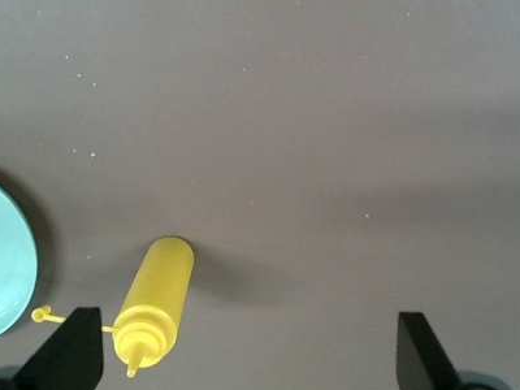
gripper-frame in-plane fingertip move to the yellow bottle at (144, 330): 9 cm left; 10 cm down.
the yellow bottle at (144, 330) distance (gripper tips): 23 cm.
